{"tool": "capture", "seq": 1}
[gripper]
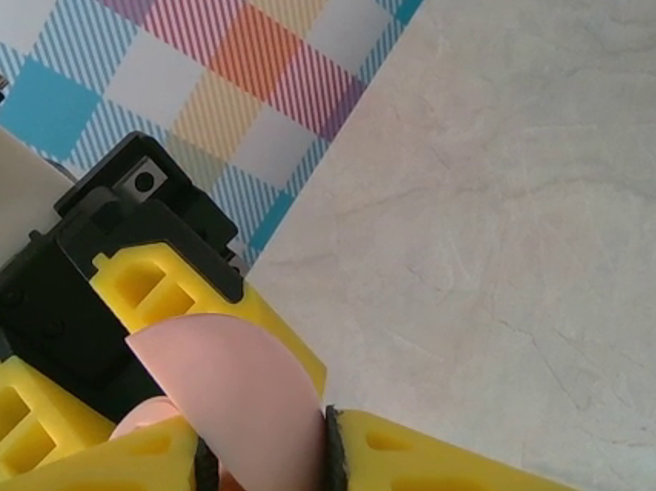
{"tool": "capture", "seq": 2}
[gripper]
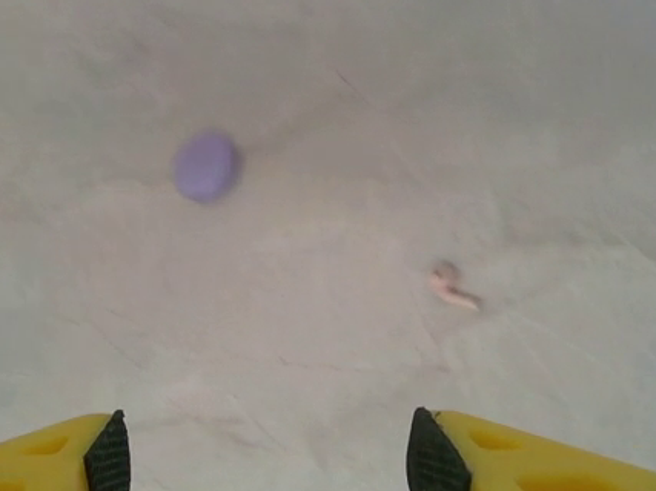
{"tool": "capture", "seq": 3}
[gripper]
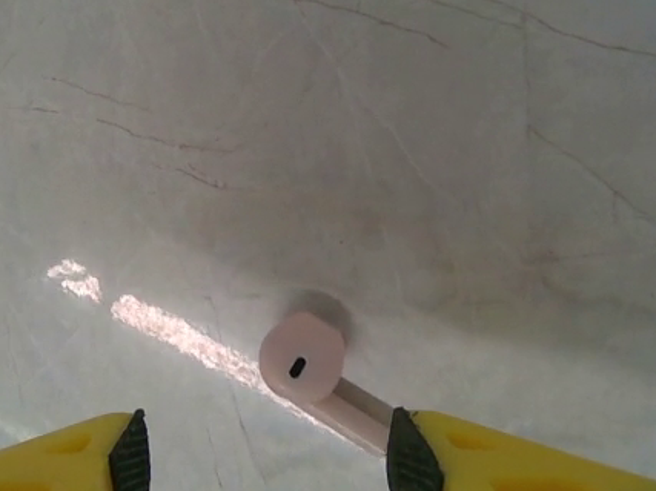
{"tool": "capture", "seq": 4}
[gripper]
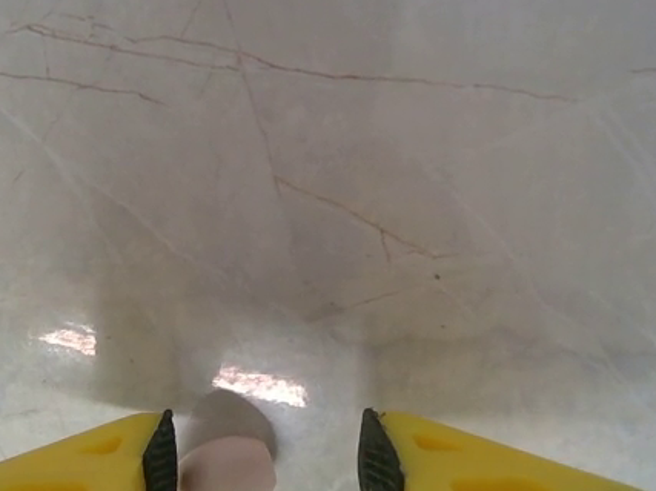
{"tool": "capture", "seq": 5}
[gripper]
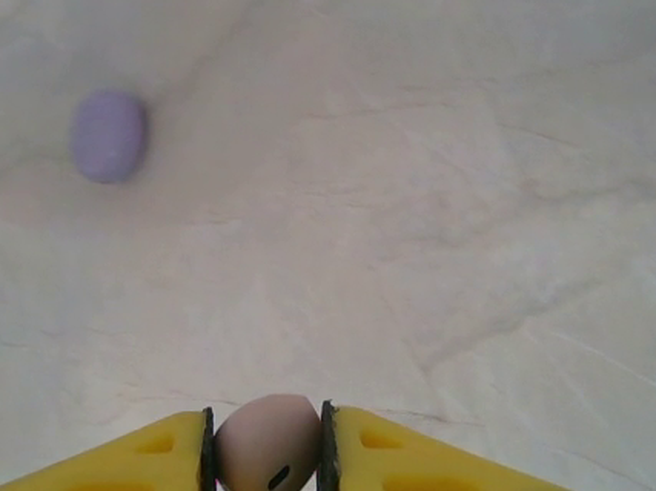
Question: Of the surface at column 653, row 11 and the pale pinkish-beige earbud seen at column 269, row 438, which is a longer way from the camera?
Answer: the surface at column 653, row 11

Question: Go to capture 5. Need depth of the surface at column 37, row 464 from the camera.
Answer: 13.5in

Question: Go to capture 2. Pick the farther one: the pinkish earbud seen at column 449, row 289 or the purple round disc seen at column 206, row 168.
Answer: the purple round disc

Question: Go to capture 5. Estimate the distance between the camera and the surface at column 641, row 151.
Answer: 7.3in

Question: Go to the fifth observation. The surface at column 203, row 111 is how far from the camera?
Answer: 11.1in

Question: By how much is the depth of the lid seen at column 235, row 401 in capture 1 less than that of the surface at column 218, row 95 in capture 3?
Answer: 1.0in

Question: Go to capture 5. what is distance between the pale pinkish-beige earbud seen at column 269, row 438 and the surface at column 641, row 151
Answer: 6.0in

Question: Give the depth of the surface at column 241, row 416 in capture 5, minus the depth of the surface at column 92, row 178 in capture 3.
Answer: -1.3in

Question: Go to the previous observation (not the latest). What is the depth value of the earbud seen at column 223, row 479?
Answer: 3.9in

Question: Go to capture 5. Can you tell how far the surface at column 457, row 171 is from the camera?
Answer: 8.5in

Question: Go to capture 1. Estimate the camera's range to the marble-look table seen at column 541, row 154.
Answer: 19.2in

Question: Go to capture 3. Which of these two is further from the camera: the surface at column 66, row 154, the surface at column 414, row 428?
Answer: the surface at column 66, row 154

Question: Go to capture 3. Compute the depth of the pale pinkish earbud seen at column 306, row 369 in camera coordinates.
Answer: 4.4in

